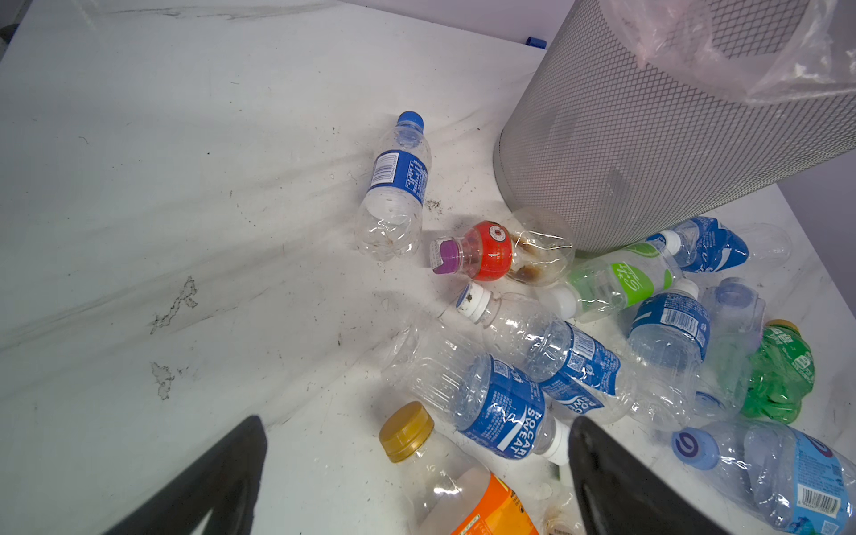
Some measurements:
> Is the gripper to the right or left of the red-labelled bottle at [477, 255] in the image?
left
> quick check: the purple cap at [444, 248] to the left of gripper? Answer yes or no.
no
